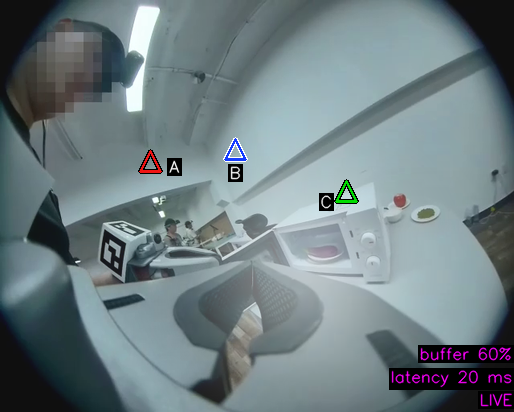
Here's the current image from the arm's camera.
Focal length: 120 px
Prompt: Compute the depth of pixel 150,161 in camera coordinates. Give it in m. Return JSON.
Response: {"value_m": 1.93}

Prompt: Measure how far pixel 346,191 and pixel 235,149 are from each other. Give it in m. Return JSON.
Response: {"value_m": 1.84}

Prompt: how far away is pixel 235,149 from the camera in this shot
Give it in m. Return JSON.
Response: {"value_m": 2.06}

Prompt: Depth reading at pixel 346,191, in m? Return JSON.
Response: {"value_m": 1.17}

